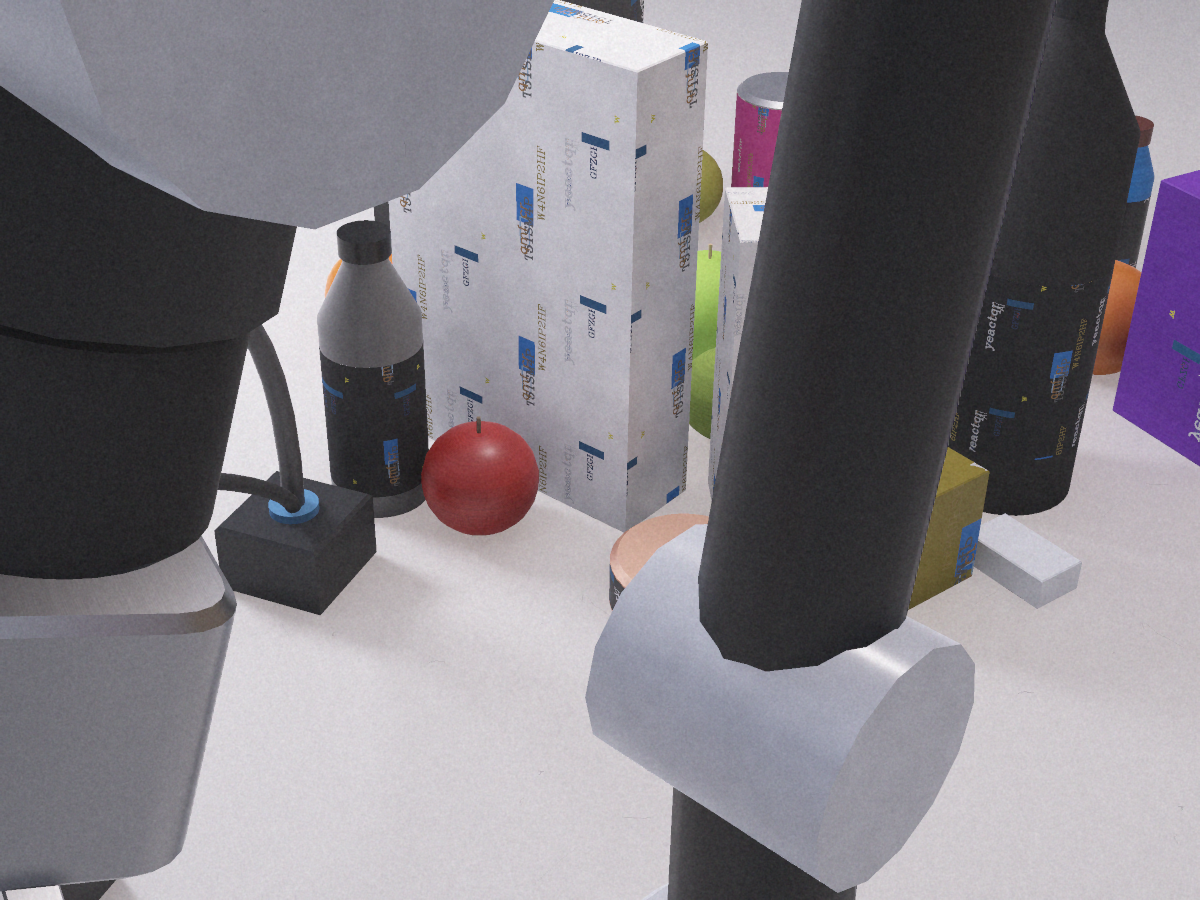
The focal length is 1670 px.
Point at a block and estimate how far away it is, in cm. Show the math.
Pixel: (1025, 561)
Edges: (979, 534), (1069, 591)
Size in the image = sqrt((1069 - 979)^2 + (591 - 534)^2) = 107 px
True size ≈ 5.9 cm
Distance from the camera = focal length * true size / size in the image = 1670 * 5.9 / 107 = 92.1 cm
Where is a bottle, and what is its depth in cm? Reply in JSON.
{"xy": [1050, 272], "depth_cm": 92.1}
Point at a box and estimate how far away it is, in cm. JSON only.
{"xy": [571, 263], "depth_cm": 92.1}
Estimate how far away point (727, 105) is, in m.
1.566
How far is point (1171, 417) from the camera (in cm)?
106.7
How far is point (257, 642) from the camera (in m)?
0.900
